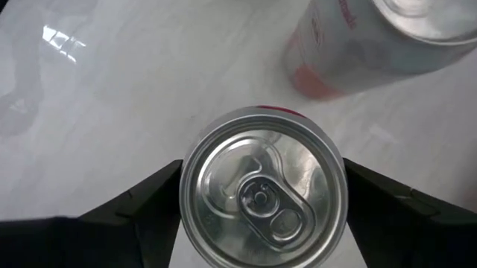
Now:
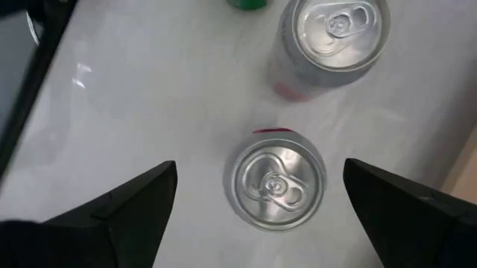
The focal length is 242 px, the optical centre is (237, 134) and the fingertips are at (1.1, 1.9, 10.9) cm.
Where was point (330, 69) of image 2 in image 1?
[412, 38]
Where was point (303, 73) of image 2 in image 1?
[361, 42]
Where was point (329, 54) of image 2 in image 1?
[413, 13]
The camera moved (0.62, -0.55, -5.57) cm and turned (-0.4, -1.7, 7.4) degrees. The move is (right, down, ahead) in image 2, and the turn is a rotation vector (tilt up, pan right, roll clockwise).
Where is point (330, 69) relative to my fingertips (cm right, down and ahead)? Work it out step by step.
Same point in image 1: (412, 38)
Lens distortion: small
Corrected for the turn = (412, 38) rotated by (0.4, 1.7, -7.4) degrees = (409, 11)
Shift in x = 409 − 330 = 79 px
Pixels from centre = 409 − 237 = 172 px
Depth = (focal length × move right − pixels from centre × move ahead) / shift = (242 × 0.62 − 172 × (-5.57)) / 79 = (150.04 − (-958.04)) / 79 = 1108.08 / 79 = 14.0 cm
Right of the camera = (x − centre x) × depth / focal length = (330 − 237) × 14.0 / 242 = 5.4 cm
Down from the camera = (y − centre y) × depth / focal length = (69 − 134) × 14.0 / 242 = -3.8 cm
From the fingertips = (right, down, depth) − fingertips = (5.4, -3.8, 14.0) − (1.1, 1.9, 10.9) = (4.3, -5.7, 3.1) cm
Between the fingers? no
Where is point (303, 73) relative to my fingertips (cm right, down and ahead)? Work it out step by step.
Same point in image 1: (361, 42)
Lens distortion: small
Corrected for the turn = (361, 42) rotated by (0.4, 1.7, -7.4) degrees = (357, 23)
Shift in x = 357 − 303 = 54 px
Pixels from centre = 357 − 237 = 120 px
Depth = (focal length × move right − pixels from centre × move ahead) / shift = (242 × 0.62 − 120 × (-5.57)) / 54 = (150.04 − (-668.4)) / 54 = 818.44 / 54 = 15.2 cm
Right of the camera = (x − centre x) × depth / focal length = (303 − 237) × 15.2 / 242 = 4.1 cm
Down from the camera = (y − centre y) × depth / focal length = (73 − 134) × 15.2 / 242 = -3.8 cm
From the fingertips = (right, down, depth) − fingertips = (4.1, -3.8, 15.2) − (1.1, 1.9, 10.9) = (3.0, -5.7, 4.3) cm
Between the fingers? no
